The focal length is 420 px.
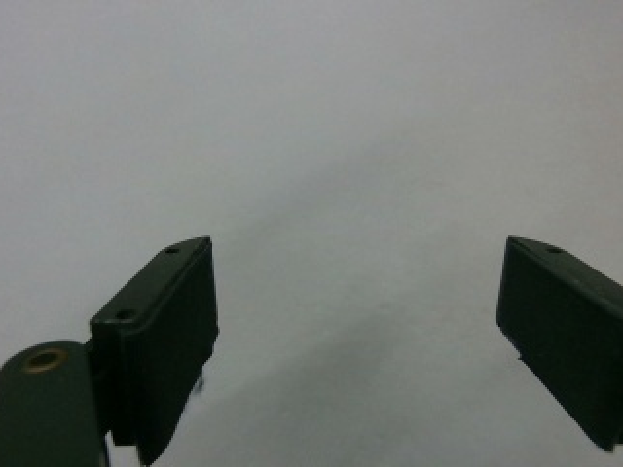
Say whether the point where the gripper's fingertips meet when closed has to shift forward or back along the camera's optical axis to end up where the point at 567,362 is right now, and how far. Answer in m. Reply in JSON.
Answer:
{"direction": "back", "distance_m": 0.036}

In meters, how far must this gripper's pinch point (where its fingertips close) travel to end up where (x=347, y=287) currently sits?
0.042

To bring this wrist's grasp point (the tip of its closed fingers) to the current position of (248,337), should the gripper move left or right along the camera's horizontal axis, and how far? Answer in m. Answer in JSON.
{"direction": "left", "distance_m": 0.036}

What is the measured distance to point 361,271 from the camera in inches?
6.11

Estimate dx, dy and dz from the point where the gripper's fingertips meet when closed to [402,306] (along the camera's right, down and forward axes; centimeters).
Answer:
(1.8, 1.8, 3.4)

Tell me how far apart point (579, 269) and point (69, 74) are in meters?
0.259

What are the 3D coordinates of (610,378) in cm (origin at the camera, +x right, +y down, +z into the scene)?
(4.9, 2.4, 6.7)

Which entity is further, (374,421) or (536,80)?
(536,80)

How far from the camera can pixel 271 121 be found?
197mm

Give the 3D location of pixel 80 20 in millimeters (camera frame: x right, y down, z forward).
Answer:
(-139, -129, 258)

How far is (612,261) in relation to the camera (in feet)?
0.467

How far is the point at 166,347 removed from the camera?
0.074m

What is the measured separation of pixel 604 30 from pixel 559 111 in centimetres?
5.8

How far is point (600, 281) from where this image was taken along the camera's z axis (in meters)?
0.074

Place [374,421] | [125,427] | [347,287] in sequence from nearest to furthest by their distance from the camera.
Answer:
[125,427], [374,421], [347,287]

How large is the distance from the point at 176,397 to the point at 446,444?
0.086 m

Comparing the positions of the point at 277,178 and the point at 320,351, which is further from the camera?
the point at 277,178

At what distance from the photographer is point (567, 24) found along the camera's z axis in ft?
0.652

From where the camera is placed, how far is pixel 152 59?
231 mm

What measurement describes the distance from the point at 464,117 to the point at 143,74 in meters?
0.166

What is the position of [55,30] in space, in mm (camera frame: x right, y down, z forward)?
(-153, -122, 256)

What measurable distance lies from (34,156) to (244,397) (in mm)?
160

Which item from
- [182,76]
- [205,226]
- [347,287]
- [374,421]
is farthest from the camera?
[182,76]

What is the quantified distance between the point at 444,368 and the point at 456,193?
0.223 feet

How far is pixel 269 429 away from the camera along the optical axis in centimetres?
13.5

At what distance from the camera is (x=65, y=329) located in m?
0.162

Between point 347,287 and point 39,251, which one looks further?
point 39,251
